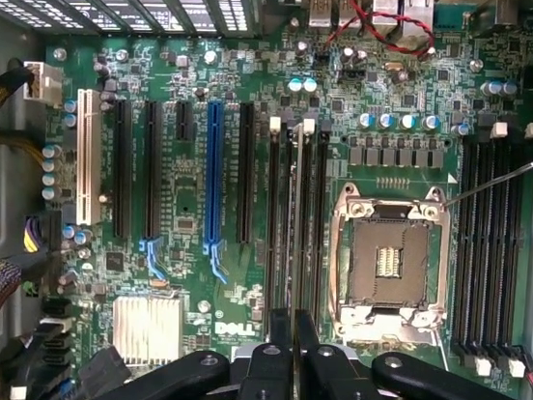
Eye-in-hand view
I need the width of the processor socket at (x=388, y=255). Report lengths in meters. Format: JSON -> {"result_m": 0.078}
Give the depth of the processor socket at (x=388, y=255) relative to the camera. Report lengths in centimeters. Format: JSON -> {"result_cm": 25.0}
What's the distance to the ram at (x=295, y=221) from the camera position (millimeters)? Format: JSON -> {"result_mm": 248}
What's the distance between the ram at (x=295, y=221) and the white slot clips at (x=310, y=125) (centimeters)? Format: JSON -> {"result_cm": 6.3}
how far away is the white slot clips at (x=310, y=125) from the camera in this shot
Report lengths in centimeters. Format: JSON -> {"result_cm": 23.0}
